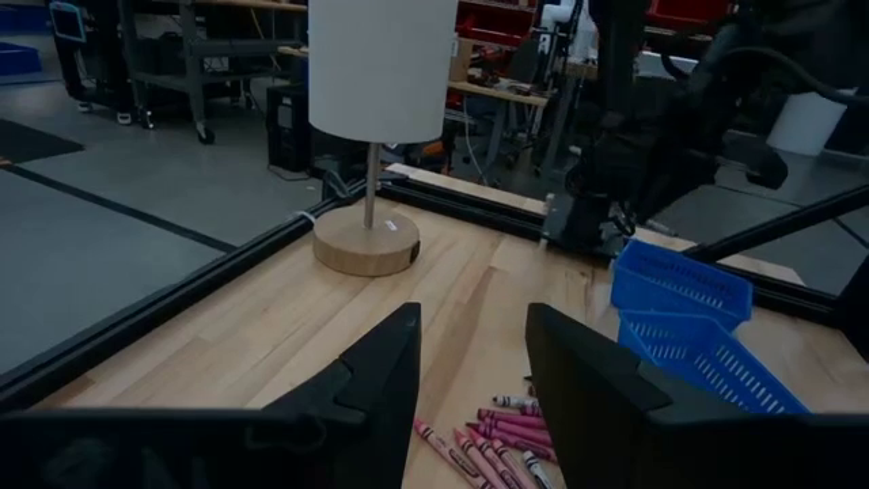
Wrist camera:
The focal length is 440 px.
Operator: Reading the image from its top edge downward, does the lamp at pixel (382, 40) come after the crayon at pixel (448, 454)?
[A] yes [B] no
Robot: [B] no
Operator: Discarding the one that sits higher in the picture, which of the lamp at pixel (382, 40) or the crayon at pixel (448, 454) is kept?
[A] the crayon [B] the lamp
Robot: [A] the crayon
